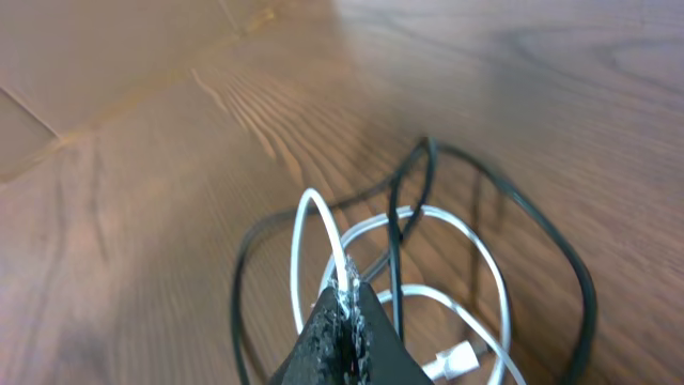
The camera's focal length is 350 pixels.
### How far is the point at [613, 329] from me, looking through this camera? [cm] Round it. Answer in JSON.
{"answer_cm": 15}

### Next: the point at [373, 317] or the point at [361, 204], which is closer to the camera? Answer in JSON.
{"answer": "point at [373, 317]"}

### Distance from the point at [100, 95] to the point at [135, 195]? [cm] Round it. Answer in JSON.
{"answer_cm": 36}

